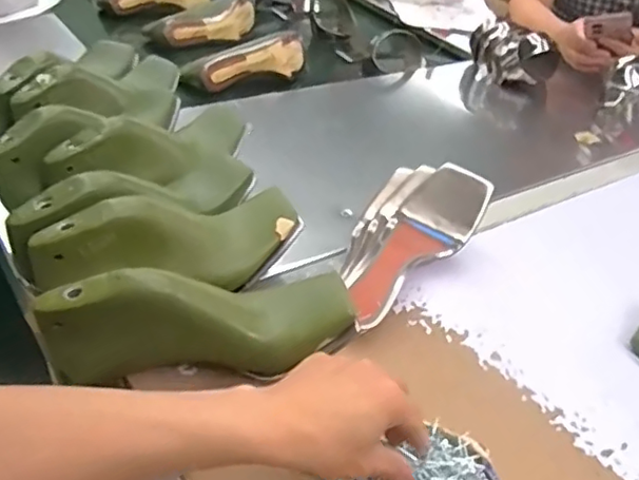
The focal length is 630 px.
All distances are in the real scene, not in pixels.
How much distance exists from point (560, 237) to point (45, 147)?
584 millimetres

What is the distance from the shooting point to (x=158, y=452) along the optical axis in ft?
1.06

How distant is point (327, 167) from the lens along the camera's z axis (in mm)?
1082

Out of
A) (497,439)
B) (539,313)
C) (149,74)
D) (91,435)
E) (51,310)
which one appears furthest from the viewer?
(149,74)

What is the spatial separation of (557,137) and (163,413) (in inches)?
44.97

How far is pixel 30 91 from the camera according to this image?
29.06 inches

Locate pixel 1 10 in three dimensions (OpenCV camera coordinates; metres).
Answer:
(-0.560, -0.405, 1.155)

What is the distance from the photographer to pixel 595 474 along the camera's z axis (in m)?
0.49

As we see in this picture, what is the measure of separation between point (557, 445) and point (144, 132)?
1.643 feet

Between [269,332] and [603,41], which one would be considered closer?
[269,332]

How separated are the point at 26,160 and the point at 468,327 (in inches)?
18.30

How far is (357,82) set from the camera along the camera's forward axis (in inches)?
44.47

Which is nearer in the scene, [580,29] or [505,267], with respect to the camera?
[505,267]

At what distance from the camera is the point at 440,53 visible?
4.373 feet

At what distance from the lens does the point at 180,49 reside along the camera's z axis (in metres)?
1.22

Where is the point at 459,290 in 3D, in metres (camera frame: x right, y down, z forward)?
(0.148, 0.054, 0.662)

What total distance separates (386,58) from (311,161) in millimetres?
408

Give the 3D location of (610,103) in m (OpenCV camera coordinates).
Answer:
(0.487, -0.228, 1.043)

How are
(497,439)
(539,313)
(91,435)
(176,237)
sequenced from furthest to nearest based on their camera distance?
(539,313) → (176,237) → (497,439) → (91,435)

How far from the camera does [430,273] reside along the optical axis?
67.8 centimetres

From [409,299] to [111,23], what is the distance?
946mm

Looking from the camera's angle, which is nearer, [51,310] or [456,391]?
[51,310]

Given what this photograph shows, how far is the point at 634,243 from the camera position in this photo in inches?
29.83
